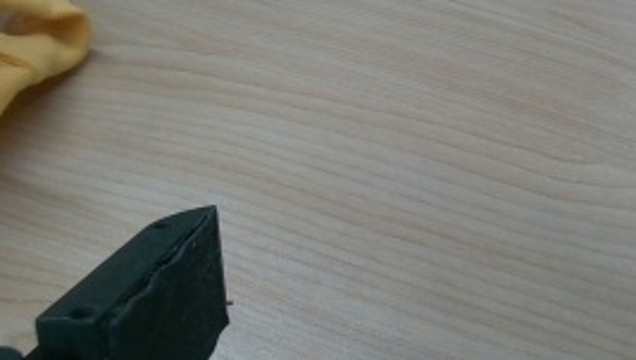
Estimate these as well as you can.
distance from camera to the point at x=425, y=261: 5.9 in.
nearer item, the point at x=265, y=323 vs the point at x=248, y=118: The point at x=265, y=323.
true distance the point at x=425, y=261 to the point at x=265, y=323: 1.9 in.
closer one (the point at x=510, y=144, the point at x=603, y=41): The point at x=510, y=144.
est. distance the point at x=265, y=351 to the point at x=603, y=41: 7.6 in.
farther one between the point at x=375, y=120 and the point at x=265, y=351: The point at x=375, y=120.
estimated 3D distance, the point at x=510, y=144 to the point at x=248, y=118: 3.8 in.
